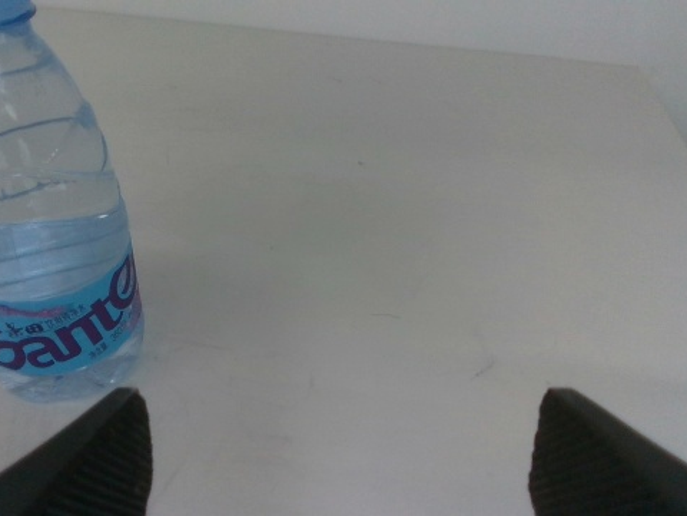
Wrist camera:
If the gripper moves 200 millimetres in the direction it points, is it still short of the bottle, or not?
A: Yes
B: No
B
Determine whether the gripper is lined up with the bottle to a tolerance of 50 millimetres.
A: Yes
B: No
B
